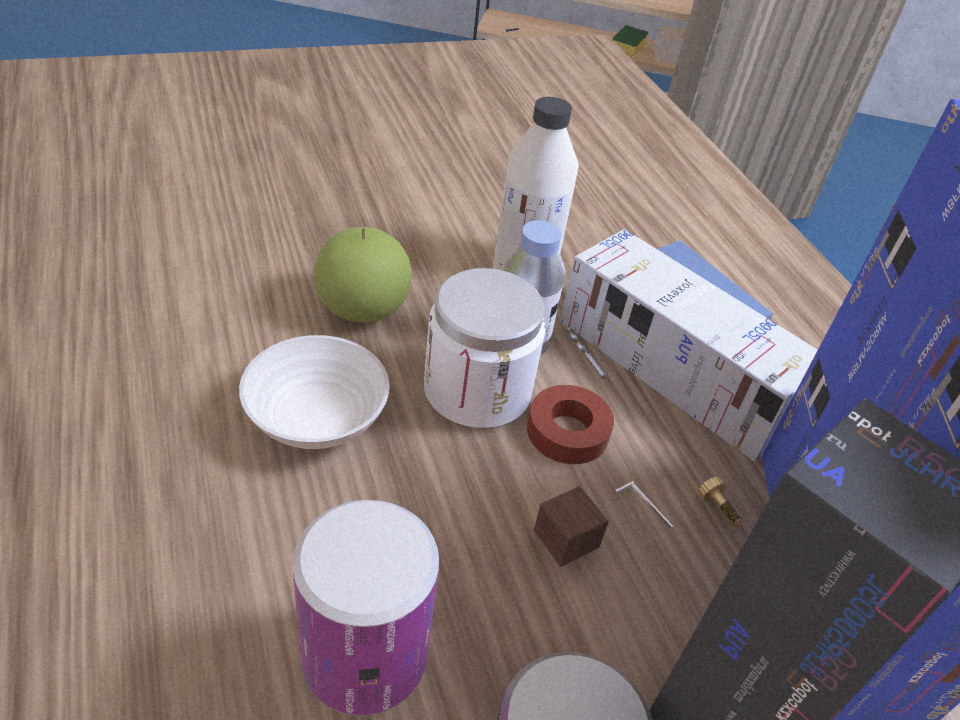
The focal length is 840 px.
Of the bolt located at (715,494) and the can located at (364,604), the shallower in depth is the can.
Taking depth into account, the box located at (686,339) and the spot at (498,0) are 2417 millimeters apart.
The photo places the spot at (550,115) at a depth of 667 millimeters.
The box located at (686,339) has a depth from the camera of 643 millimeters.
